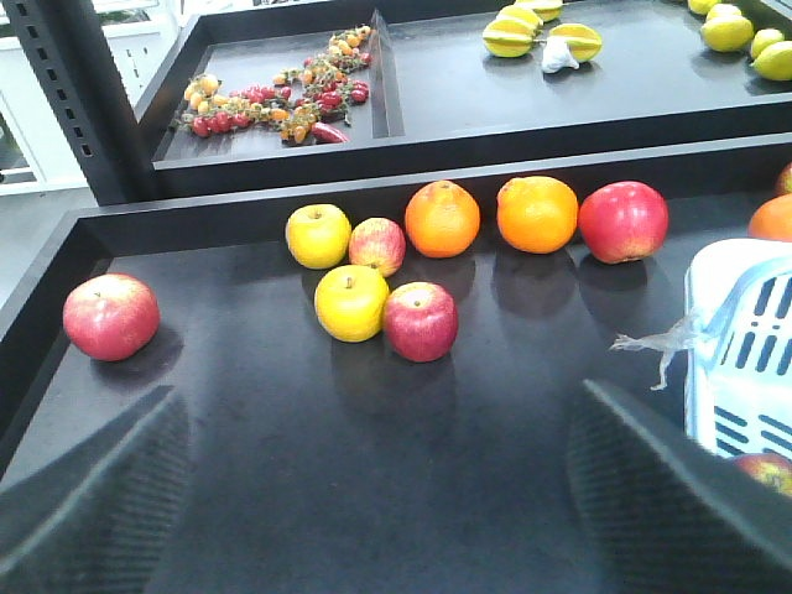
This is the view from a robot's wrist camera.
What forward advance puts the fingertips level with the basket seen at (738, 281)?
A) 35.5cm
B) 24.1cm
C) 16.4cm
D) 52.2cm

B

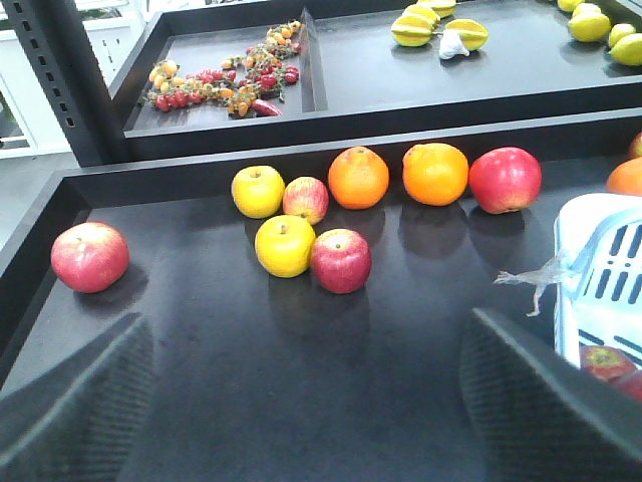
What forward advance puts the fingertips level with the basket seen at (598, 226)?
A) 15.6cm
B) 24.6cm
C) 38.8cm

B

